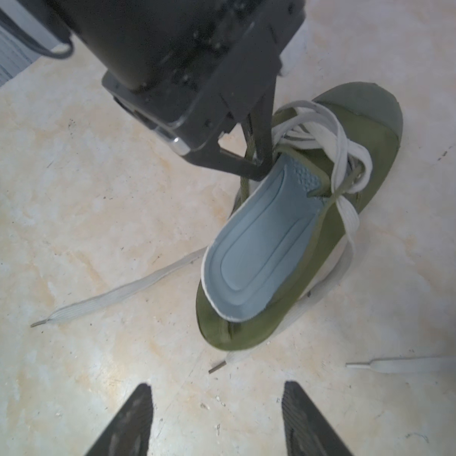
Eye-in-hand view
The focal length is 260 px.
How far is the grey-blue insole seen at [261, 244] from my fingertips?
approximately 9.8 centimetres
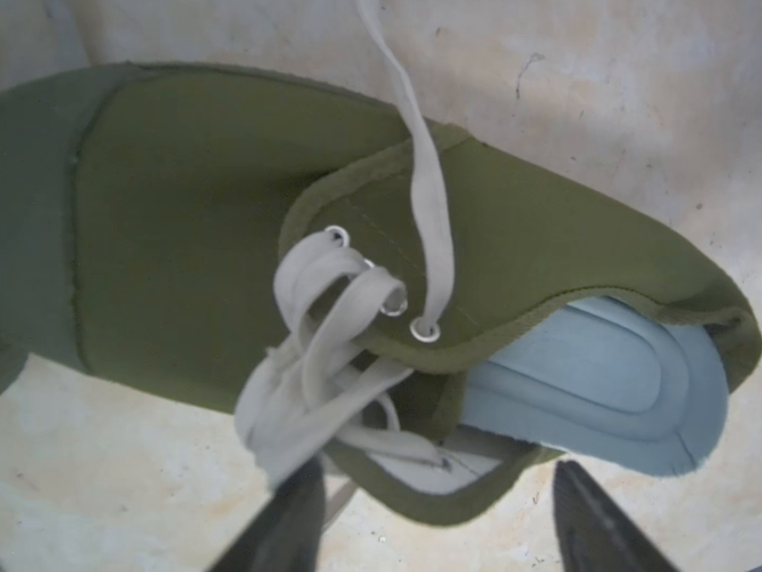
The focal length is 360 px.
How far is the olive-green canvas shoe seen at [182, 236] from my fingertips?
approximately 9.4 centimetres
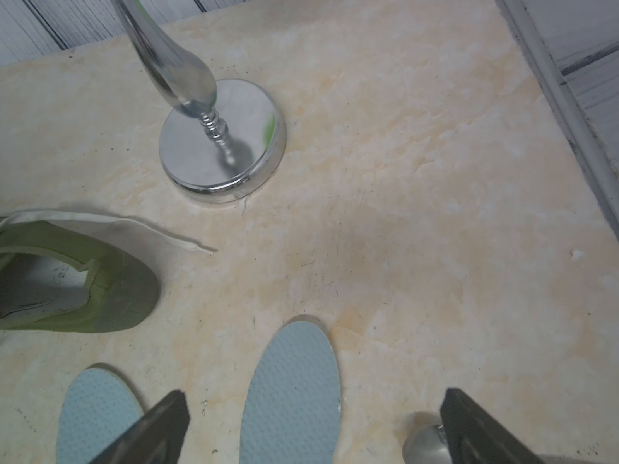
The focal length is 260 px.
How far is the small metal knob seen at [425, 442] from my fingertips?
approximately 15.0 centimetres
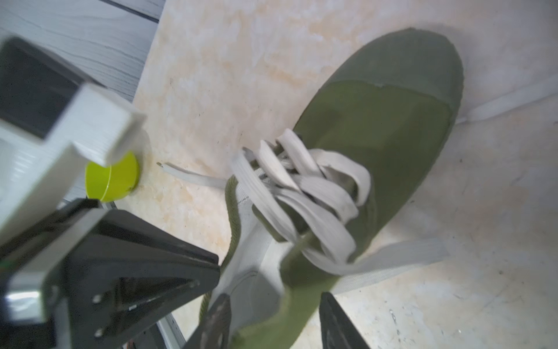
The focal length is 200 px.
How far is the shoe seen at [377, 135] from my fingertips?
approximately 9.8 centimetres
